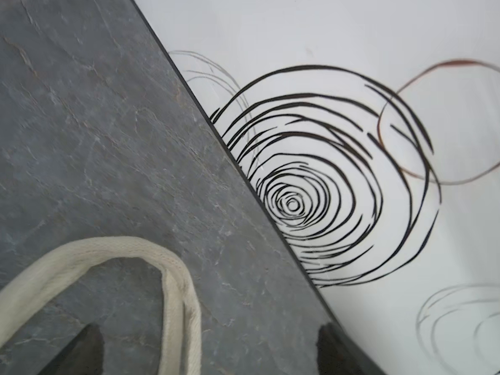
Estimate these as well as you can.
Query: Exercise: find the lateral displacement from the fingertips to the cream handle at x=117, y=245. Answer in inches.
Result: My estimate is 2.8 in left.
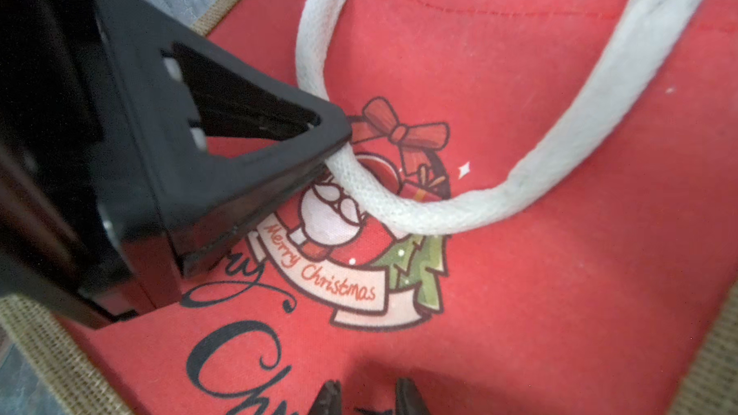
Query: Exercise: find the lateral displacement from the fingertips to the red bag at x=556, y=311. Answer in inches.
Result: My estimate is 2.4 in right.
